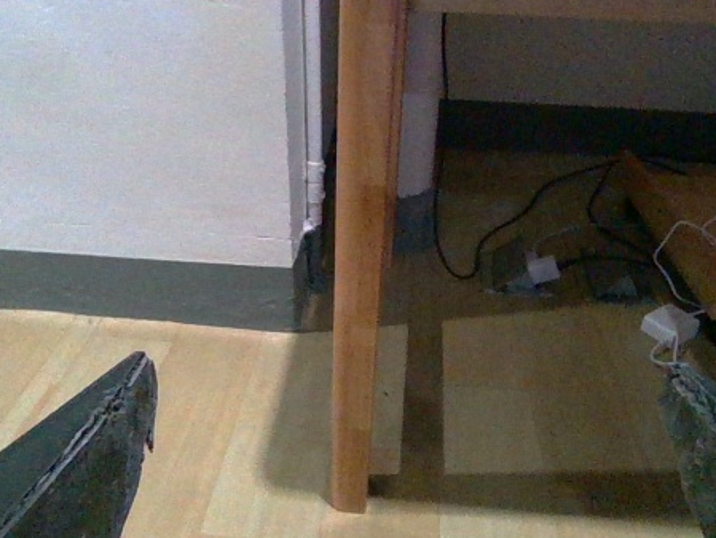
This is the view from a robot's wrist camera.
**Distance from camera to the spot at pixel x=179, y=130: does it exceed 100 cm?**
no

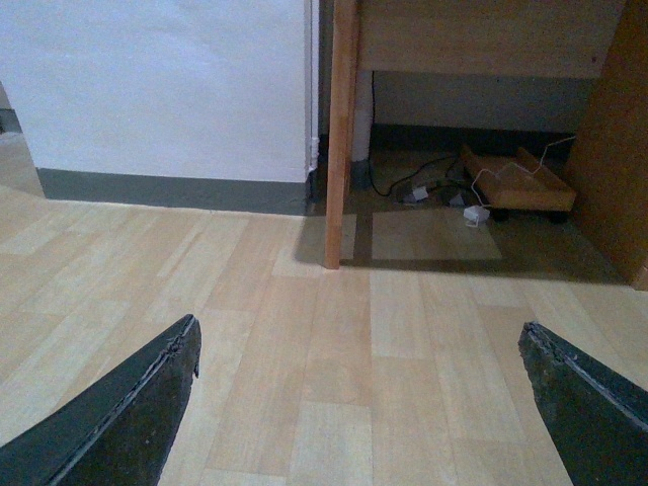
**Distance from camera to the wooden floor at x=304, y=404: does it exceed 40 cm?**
yes

